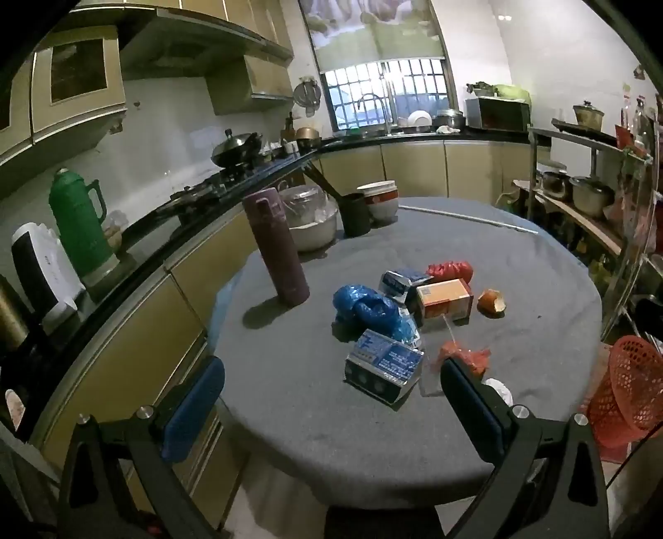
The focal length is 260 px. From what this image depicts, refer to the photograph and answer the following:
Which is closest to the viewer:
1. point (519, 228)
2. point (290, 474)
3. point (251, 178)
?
point (290, 474)

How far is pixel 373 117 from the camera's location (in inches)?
75.50

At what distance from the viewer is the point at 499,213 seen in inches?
25.16

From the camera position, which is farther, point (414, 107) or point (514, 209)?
point (414, 107)

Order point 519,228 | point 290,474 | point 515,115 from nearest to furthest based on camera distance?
point 290,474
point 519,228
point 515,115

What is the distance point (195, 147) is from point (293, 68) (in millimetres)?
1227

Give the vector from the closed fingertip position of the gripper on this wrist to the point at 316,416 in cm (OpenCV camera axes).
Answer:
(-1.7, 12.2, 14.5)

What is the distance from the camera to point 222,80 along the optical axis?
3.685ft

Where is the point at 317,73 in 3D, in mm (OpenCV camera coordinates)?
(-112, -1801, 1614)

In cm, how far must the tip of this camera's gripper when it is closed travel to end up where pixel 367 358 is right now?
18.6

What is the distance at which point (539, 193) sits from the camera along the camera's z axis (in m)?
0.81

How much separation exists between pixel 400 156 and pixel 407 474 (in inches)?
65.03

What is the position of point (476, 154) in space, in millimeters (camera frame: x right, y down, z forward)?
(948, -848, 1297)

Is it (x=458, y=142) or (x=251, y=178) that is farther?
(x=458, y=142)

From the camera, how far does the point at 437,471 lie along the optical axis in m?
0.19

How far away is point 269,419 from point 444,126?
198.6cm

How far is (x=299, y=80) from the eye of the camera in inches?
65.28

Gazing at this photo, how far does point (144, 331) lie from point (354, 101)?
2327 millimetres

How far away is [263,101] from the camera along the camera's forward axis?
1.42 meters

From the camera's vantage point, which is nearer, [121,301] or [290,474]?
[290,474]

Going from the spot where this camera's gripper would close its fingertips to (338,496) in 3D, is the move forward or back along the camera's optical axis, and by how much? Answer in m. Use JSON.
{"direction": "forward", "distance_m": 0.068}

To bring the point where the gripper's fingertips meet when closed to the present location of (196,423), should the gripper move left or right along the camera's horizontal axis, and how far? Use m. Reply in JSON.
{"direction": "left", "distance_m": 0.048}

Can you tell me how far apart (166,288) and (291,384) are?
38.4 centimetres

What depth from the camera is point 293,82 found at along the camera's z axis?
1.67 m

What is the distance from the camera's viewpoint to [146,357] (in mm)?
419

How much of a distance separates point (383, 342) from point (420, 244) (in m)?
0.33

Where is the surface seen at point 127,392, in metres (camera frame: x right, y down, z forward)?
(-0.408, 0.216, 0.354)
